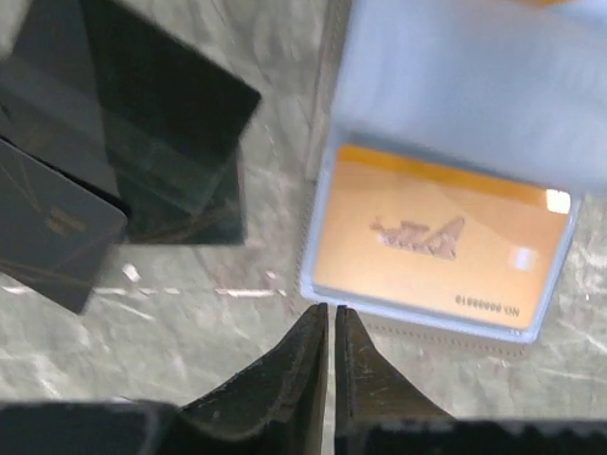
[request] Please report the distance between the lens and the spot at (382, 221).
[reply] ~19.4 centimetres
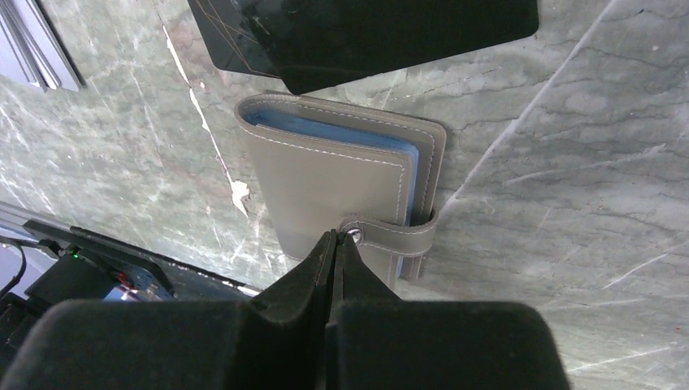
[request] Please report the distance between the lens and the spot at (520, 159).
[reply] ~12.3 centimetres
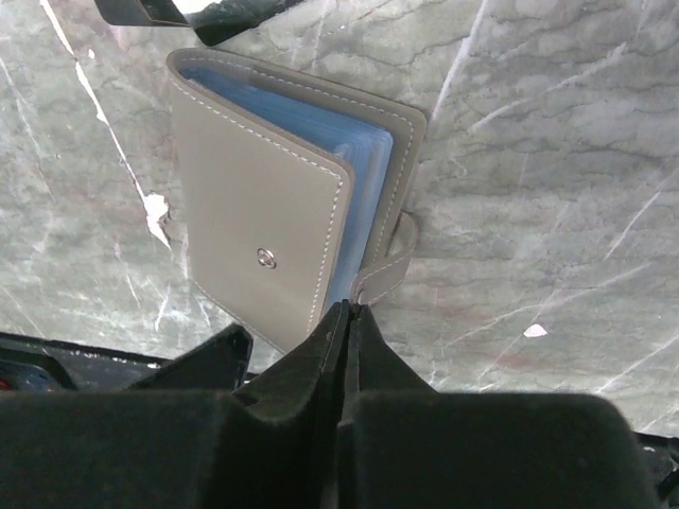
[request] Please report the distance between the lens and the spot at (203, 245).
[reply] ~18.1 centimetres
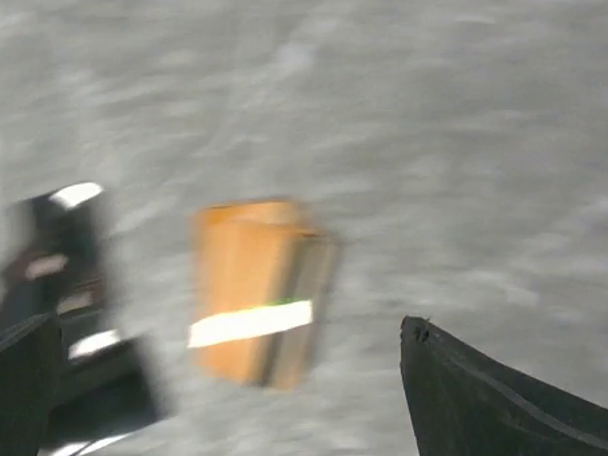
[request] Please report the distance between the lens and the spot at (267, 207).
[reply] ~33.5 centimetres
